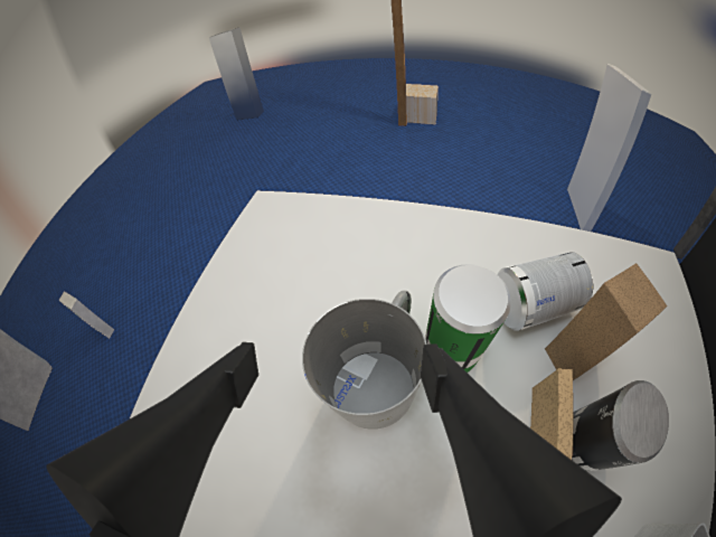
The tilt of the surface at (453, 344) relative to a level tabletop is 90°.
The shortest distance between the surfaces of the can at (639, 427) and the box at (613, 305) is 3 cm.
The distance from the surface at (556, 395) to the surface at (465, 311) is 13 cm.
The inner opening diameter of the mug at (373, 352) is 9 cm.
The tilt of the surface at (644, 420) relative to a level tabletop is 0°.
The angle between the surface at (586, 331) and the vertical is 0°.
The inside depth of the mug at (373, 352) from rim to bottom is 11 cm.
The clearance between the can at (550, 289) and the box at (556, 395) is 6 cm.
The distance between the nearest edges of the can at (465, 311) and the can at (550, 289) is 4 cm.
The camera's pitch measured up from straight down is 38°.
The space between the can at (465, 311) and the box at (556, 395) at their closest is 7 cm.
